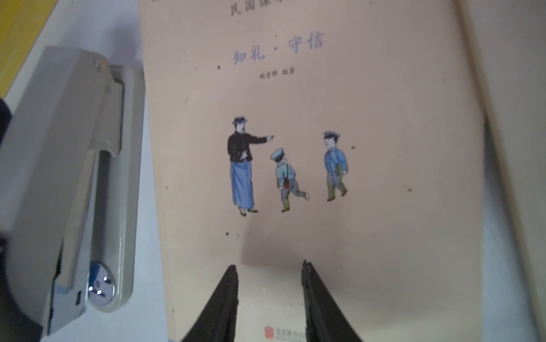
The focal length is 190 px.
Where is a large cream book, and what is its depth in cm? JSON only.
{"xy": [340, 82], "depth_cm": 8.7}
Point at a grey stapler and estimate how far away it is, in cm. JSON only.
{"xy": [71, 145], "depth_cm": 9.3}
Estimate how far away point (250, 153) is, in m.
0.100
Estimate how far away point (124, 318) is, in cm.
13.7
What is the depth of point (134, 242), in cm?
12.6
